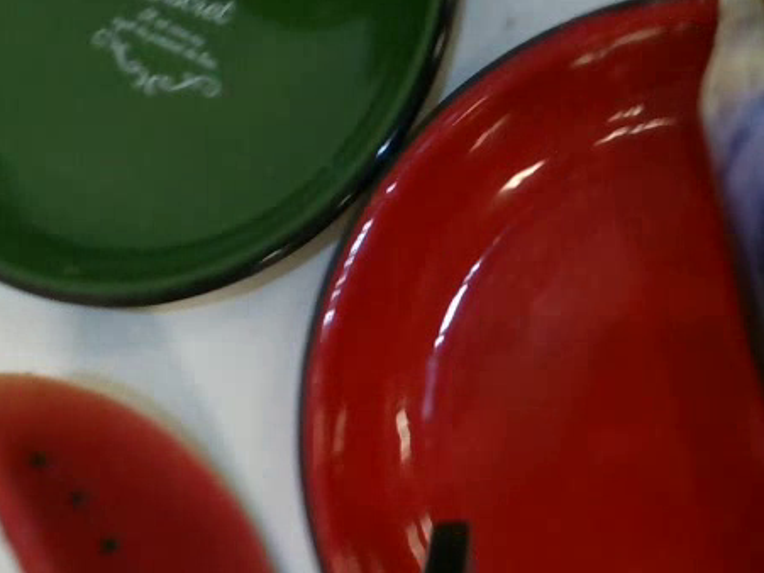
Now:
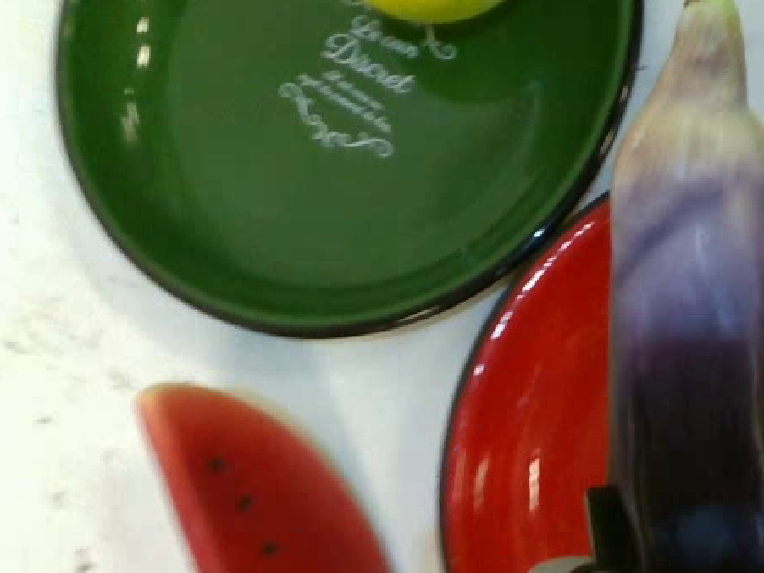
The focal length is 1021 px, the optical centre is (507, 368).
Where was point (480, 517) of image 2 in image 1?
[344, 481]
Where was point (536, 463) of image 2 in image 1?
[402, 412]
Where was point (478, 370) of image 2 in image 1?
[328, 317]
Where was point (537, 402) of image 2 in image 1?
[402, 348]
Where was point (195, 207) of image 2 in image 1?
[12, 177]
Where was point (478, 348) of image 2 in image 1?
[323, 295]
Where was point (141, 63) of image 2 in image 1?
out of view
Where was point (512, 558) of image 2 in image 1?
[385, 521]
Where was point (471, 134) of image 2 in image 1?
[303, 60]
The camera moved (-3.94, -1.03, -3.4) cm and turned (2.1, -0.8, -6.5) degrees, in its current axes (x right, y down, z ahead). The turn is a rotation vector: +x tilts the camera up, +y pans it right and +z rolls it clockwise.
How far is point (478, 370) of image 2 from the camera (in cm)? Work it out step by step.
Same point in image 1: (328, 317)
Lens distortion: small
With the camera's turn undone = (328, 317) rotated by (-2.1, 0.8, 6.5) degrees = (348, 335)
Parallax in x = 348 - 478 = -130 px
Pixels from centre = 348 - 507 = -159 px
Depth = (focal length · move right - pixels from centre · move ahead) / parallax = (1021 · (-3.94) - (-159) · (-3.4)) / (-130) = (-4022.74 - 540.6) / (-130) = -4563.34 / (-130) = 35.1 cm
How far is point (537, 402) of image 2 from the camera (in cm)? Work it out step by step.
Same point in image 1: (402, 348)
Lens distortion: small
With the camera's turn undone = (402, 348) rotated by (-2.1, 0.8, 6.5) degrees = (417, 374)
Parallax in x = 417 - 537 = -120 px
Pixels from centre = 417 - 507 = -90 px
Depth = (focal length · move right - pixels from centre · move ahead) / parallax = (1021 · (-3.94) - (-90) · (-3.4)) / (-120) = (-4022.74 - 306) / (-120) = -4328.74 / (-120) = 36.1 cm
